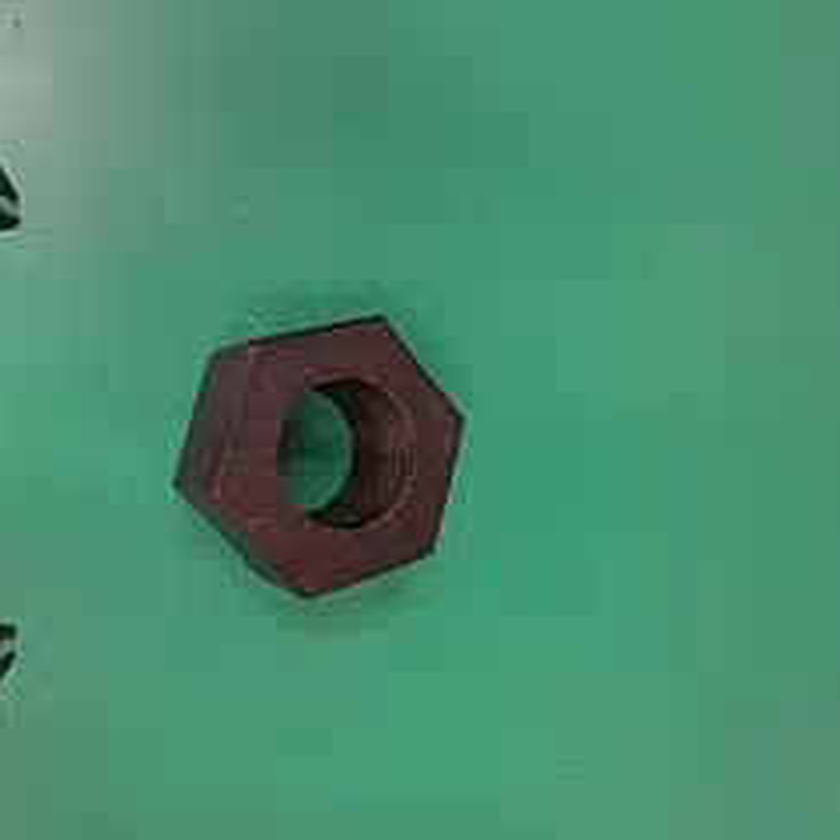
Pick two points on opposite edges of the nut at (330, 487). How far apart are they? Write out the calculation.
True size ≈ 8.5 cm
Edges: (280, 337), (361, 579)
Size in the image = √((361 − 280)² + (579 − 337)²) = 255 px
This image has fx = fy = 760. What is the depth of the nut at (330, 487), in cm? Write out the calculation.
Depth = focal length × true size ÷ size in the image = 760 × 8.5 ÷ 255 = 25.3 cm
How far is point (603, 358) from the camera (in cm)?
36.4
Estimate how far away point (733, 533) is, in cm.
40.2
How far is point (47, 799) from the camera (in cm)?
26.5
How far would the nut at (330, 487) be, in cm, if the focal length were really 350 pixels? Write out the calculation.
Depth = focal length × true size ÷ size in the image = 350 × 8.5 ÷ 255 = 11.7 cm
